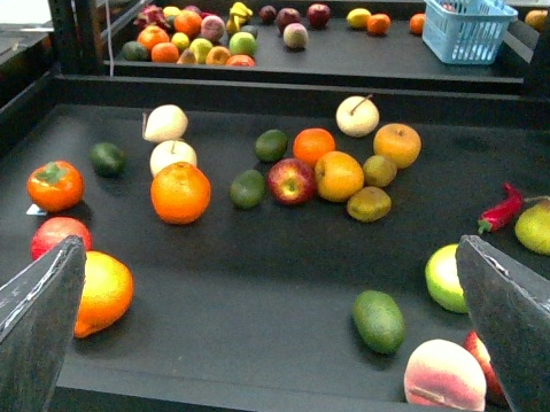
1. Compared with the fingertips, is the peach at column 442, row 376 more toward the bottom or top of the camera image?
The peach at column 442, row 376 is closer to the bottom edge than the fingertips.
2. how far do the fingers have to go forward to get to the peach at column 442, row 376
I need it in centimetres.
19.3 centimetres in the pointing direction.
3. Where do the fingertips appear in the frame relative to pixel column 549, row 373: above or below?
In the frame, the fingertips are above pixel column 549, row 373.
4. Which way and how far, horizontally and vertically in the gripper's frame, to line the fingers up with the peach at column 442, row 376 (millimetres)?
Move 196 millimetres to the right and 338 millimetres down.
